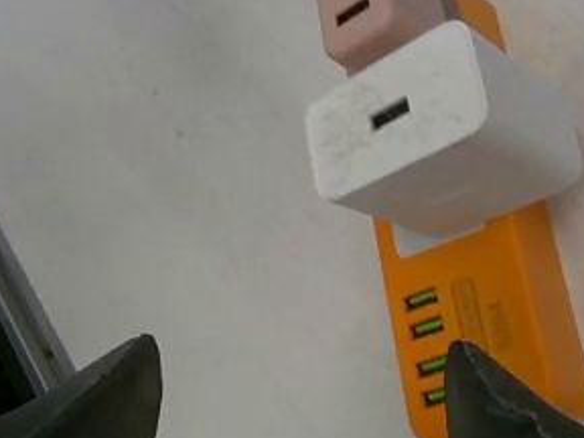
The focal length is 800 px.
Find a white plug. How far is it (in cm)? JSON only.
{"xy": [445, 136], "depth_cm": 19.0}
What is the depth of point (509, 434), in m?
0.097
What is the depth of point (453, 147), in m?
0.190
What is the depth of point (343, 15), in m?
0.234
